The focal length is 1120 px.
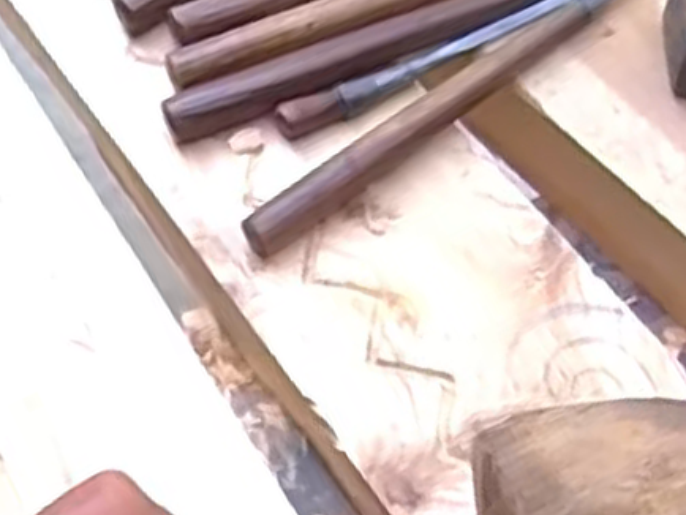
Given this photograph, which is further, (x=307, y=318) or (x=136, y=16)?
(x=136, y=16)

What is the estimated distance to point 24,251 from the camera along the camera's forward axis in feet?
1.419

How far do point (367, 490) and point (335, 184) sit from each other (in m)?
0.118

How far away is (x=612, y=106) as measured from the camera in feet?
1.488

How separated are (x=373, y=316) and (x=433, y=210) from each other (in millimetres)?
51

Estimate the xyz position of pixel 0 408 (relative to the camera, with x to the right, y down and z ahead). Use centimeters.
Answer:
(-11.9, 5.3, 39.8)

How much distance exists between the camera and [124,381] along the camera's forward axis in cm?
41.5

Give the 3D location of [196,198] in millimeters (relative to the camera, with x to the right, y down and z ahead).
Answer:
(-57, -23, 440)

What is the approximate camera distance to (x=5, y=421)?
1.302ft

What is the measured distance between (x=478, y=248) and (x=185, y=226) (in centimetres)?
11.2

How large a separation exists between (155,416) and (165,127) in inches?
4.73

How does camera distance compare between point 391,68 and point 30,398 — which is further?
point 391,68

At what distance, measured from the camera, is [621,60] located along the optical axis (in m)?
0.466

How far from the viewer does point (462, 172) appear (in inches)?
17.52

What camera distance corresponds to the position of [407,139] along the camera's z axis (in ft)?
1.430

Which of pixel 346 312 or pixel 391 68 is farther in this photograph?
pixel 391 68

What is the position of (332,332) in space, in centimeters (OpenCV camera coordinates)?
(-0.4, 2.8, 41.2)

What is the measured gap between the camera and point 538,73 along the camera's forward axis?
1.519 feet

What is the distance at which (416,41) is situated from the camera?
46.5 centimetres

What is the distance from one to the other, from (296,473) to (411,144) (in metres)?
0.135

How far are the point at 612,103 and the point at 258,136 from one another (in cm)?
14.5
